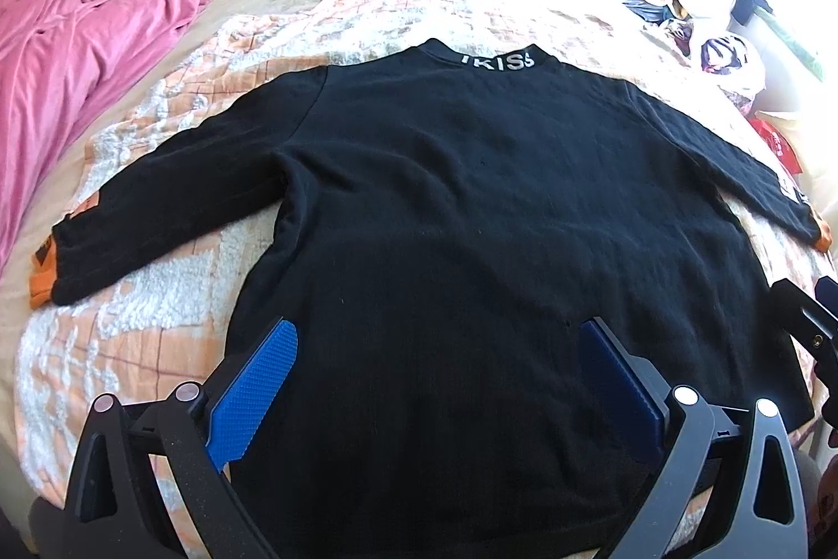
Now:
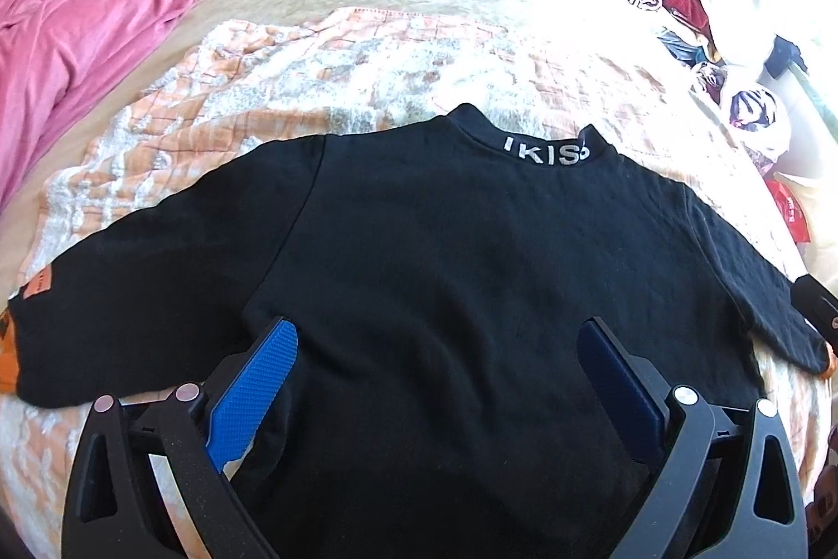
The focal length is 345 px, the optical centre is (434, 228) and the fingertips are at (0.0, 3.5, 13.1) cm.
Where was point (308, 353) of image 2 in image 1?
[319, 176]
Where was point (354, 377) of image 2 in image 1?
[355, 189]
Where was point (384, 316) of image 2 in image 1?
[376, 152]
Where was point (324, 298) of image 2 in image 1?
[332, 145]
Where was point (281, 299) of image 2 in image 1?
[300, 146]
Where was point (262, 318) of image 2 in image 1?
[288, 158]
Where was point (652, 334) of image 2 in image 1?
[606, 171]
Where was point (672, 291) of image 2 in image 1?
[620, 145]
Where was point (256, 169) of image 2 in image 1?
[277, 87]
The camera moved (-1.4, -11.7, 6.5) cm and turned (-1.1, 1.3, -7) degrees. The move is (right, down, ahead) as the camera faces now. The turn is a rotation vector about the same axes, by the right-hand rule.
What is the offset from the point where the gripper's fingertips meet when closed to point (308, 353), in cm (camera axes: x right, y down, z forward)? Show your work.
Match in image 1: (319, 176)
Lens distortion: too large to triangulate
Depth by eye: about 16.6 cm
Right of the camera: about -6.7 cm
Down from the camera: about 6.6 cm
From the fingertips = (right, down, depth) - fingertips = (-6.7, 6.6, 16.6) - (0.0, 3.5, 13.1) = (-6.7, 3.1, 3.5) cm
Between the fingers? no
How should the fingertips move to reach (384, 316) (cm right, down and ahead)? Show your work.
Match in image 1: (376, 152)
Lens distortion: small
With the camera's turn undone = (376, 152) rotated by (1.1, -1.3, 7) degrees = (378, 138)
Parallax in y = 138 - 316 = -178 px
Pixels from centre = 138 - 228 = -90 px
Depth = (focal length * move down - pixels from centre * move ahead) / parallax = (345 * (-11.7) - (-90) * 6.5) / (-178) = (-4036.5 - (-585)) / (-178) = -3451.5 / (-178) = 19.4 cm
Right of the camera: about -2.9 cm
Down from the camera: about 5.1 cm
From the fingertips = (right, down, depth) - fingertips = (-2.9, 5.1, 19.4) - (0.0, 3.5, 13.1) = (-2.9, 1.6, 6.3) cm
Between the fingers? no
